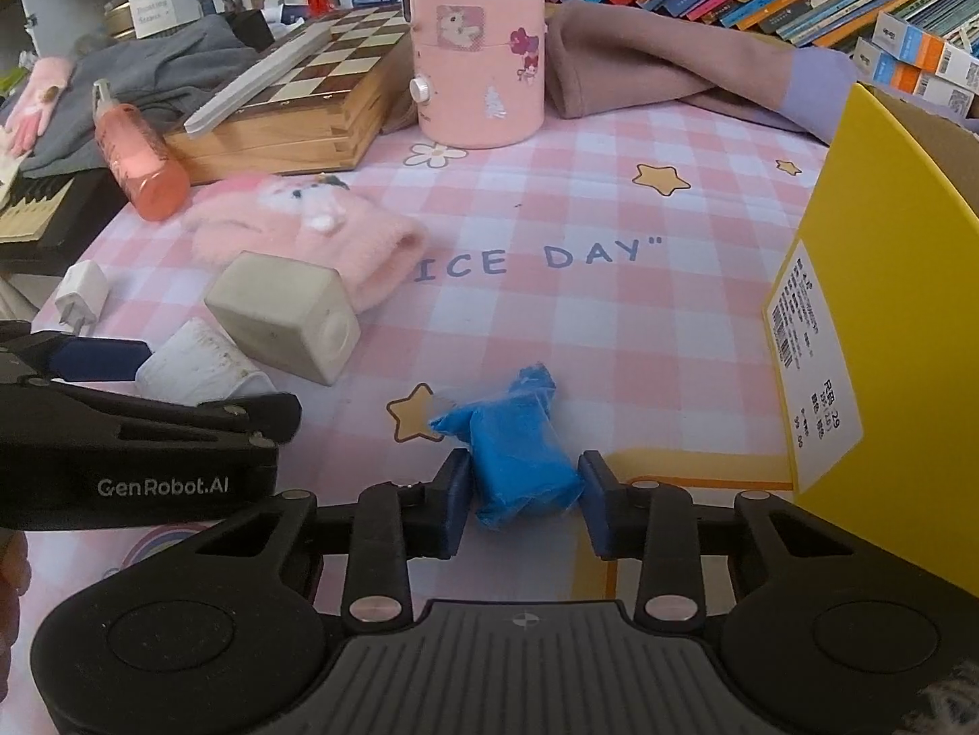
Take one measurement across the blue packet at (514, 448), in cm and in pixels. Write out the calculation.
True size ~ 3.5 cm
Edge pixels: (490, 400), (548, 512)
Size in the image = sqrt((548 - 490)**2 + (512 - 400)**2) = 126 px
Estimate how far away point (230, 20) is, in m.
0.374
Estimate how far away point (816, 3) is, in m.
0.355
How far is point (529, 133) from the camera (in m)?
0.301
